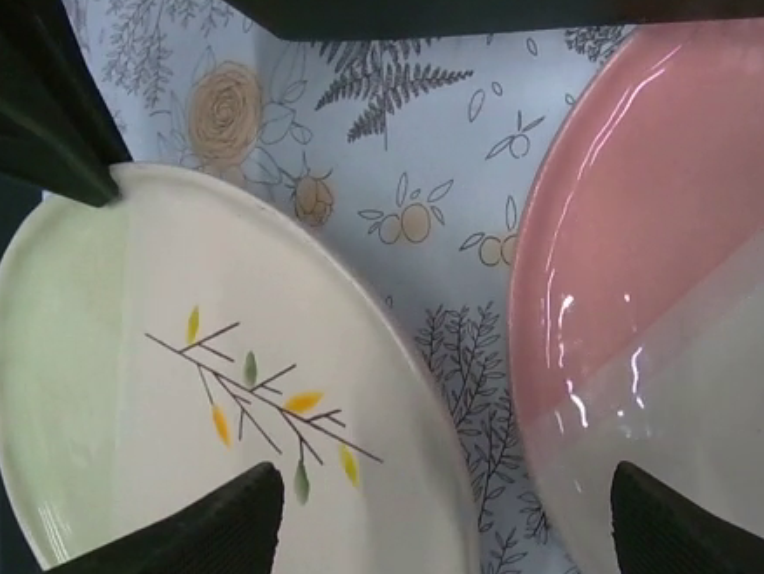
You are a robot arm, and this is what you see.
[request] Looking at the image, are the gripper's fingertips to the left or to the right of the cream plate near [206, 417]?
[reply] right
[request] If the robot picked up the cream plate near [206, 417], would it need to carry it left or right to reach the pink-cream plate near [729, 225]?
[reply] right
[request] The cream plate near [206, 417] doesn't move. Which direction in the frame, up or down, does the pink-cream plate near [729, 225] have to travel to reach it?
[reply] down
